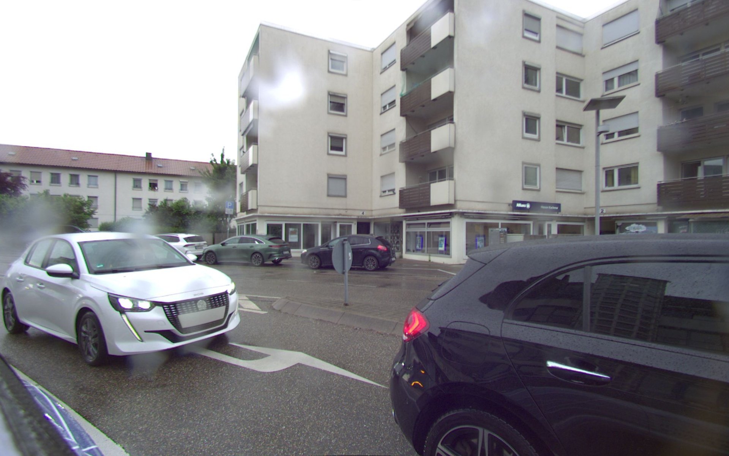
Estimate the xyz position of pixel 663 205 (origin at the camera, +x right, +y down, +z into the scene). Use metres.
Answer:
(15.68, -1.06, 19.48)

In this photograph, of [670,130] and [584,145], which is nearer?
[670,130]

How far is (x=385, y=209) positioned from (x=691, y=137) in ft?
53.0

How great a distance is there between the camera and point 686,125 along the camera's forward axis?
18.4 m

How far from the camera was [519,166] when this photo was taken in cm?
2076

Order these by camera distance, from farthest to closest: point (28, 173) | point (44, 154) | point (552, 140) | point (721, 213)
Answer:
point (44, 154) → point (28, 173) → point (552, 140) → point (721, 213)

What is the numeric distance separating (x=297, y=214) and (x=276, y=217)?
146 centimetres

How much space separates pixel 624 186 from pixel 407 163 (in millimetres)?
12160

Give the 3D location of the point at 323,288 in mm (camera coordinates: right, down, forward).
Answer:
(-965, 1631, 10350)

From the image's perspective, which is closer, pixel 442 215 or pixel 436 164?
pixel 442 215

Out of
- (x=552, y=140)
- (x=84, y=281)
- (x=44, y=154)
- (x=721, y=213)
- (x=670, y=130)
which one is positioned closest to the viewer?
(x=84, y=281)

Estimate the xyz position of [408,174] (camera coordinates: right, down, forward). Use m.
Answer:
(3.03, -3.06, 23.19)

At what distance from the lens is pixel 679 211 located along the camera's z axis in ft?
61.0

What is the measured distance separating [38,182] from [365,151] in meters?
47.8

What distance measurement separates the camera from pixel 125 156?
54046mm

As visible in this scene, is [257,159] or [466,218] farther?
[257,159]

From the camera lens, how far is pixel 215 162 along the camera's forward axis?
37.9 m

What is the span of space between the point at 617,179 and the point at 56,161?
5956cm

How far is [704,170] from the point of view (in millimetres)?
19282

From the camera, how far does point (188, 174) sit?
2147 inches

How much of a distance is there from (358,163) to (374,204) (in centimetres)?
304

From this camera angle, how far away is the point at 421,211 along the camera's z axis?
21622 mm

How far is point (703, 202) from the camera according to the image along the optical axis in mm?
17952
